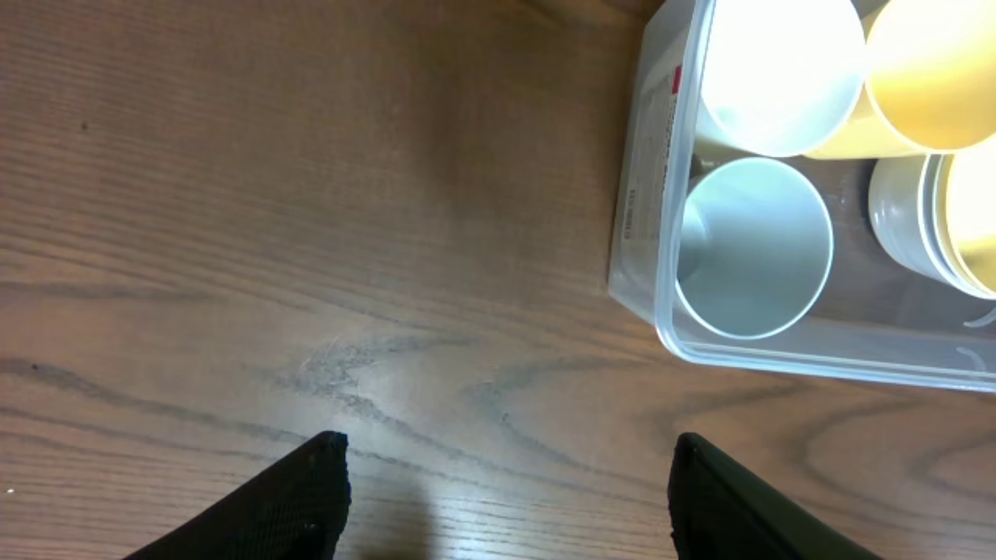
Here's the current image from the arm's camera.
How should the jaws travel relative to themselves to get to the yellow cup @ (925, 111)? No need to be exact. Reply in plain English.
0.20 m right, 0.04 m up and 0.18 m forward to get there.
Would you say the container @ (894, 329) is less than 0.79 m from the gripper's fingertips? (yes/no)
yes
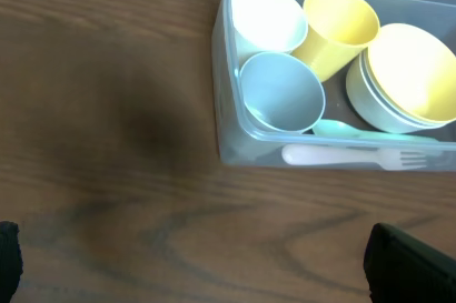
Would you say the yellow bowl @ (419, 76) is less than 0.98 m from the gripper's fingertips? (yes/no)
yes
